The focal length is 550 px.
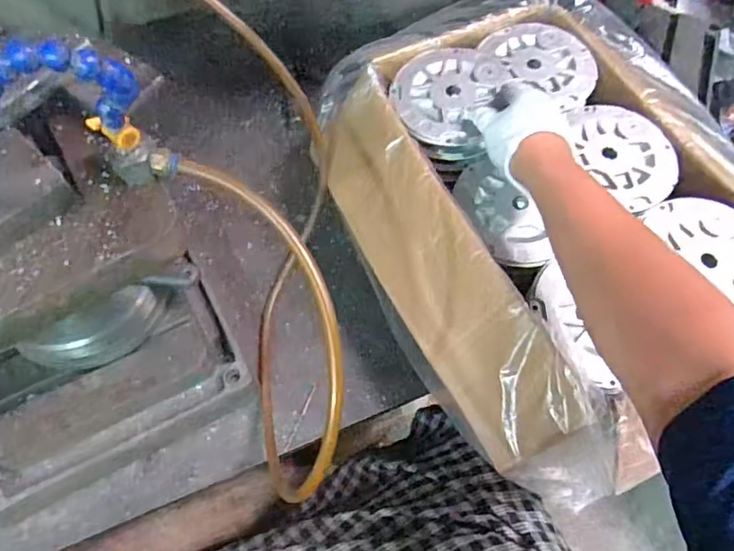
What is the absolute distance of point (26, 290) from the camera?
37.1 centimetres

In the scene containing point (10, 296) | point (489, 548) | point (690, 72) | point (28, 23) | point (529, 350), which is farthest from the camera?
point (28, 23)

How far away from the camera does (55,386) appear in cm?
59.6

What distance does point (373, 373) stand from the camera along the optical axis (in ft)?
2.249

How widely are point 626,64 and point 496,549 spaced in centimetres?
53.9

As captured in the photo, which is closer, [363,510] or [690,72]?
[363,510]

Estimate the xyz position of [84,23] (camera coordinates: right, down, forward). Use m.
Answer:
(-0.530, -0.471, 1.030)

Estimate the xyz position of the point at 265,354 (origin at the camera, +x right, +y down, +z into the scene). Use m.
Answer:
(-0.124, 0.097, 0.674)

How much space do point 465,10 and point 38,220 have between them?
53.8 cm

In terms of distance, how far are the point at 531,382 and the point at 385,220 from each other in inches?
8.76

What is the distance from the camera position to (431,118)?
596mm

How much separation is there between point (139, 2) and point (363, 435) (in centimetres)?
94.0

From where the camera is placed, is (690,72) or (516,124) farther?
(690,72)

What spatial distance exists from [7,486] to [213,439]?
0.208 metres

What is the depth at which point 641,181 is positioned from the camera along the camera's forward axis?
561 millimetres

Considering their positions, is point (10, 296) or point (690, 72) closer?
point (10, 296)

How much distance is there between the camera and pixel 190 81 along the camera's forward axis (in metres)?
0.882

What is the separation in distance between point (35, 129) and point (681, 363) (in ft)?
1.639

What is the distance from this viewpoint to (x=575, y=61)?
62.9 cm

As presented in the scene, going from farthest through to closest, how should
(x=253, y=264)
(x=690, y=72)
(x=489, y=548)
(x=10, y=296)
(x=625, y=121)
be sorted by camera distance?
(x=690, y=72)
(x=253, y=264)
(x=625, y=121)
(x=489, y=548)
(x=10, y=296)

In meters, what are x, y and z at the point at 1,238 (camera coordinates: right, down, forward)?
(-0.249, -0.025, 0.375)

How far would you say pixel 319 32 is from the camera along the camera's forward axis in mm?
978

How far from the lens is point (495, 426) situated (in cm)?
50.8
